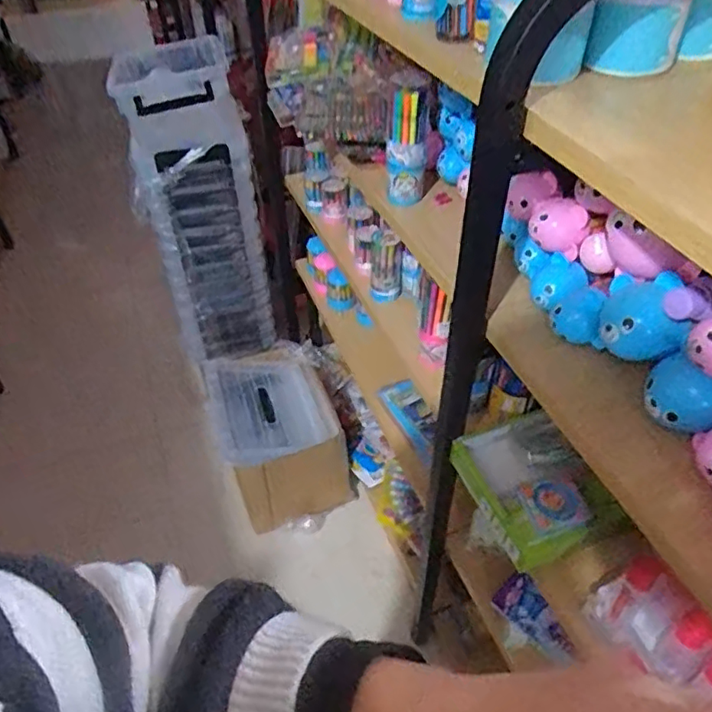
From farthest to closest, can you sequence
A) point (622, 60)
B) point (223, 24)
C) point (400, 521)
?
point (223, 24) → point (400, 521) → point (622, 60)

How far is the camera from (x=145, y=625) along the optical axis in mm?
293

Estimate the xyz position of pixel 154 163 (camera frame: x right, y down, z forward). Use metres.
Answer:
(-0.424, -0.405, 1.263)

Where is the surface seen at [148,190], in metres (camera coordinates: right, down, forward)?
(-0.423, -0.338, 1.227)

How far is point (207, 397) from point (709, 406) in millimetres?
1265

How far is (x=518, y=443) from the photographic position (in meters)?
0.805

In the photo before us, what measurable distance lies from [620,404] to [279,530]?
1034 mm

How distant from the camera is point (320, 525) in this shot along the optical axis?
146.7 cm

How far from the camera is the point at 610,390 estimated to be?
2.026 ft

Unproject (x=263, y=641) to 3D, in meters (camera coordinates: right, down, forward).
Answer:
(-0.043, 0.134, 0.283)

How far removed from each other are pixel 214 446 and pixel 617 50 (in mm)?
1349

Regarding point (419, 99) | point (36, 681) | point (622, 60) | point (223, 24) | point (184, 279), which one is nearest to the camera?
point (36, 681)

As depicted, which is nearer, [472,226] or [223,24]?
[472,226]

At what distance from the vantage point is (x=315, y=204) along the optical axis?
1.230 m

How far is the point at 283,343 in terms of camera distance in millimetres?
1540

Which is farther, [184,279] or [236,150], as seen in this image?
[184,279]

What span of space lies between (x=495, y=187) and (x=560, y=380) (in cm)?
21.6

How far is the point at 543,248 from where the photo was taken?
66.8cm

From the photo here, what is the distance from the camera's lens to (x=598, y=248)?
0.639 m

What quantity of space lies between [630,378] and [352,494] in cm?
101.6

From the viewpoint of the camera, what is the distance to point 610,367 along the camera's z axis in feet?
2.063

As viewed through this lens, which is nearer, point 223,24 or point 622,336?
point 622,336

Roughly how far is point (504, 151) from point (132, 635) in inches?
18.47
